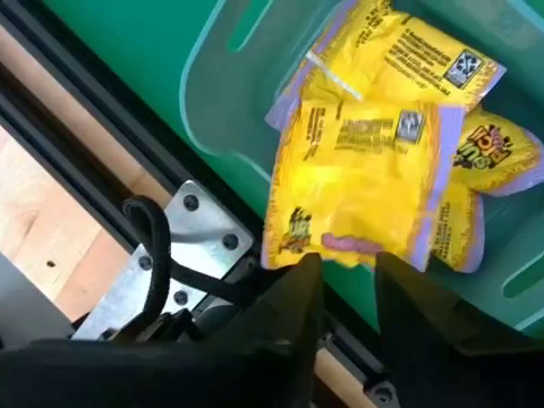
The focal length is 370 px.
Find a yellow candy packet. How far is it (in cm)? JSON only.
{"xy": [362, 169], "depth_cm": 14.8}
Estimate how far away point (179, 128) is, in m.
0.213
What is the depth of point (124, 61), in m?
0.213
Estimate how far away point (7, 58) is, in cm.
22.8
